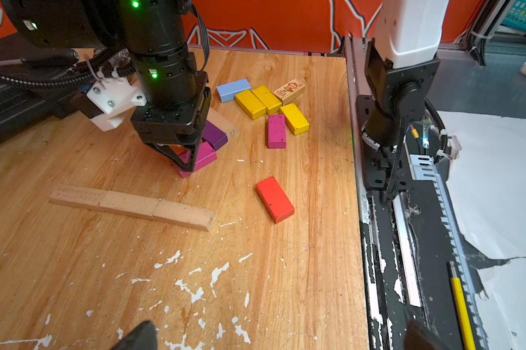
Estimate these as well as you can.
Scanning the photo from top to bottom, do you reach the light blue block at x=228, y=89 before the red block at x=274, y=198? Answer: yes
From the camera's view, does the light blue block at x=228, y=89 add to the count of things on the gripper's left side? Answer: yes
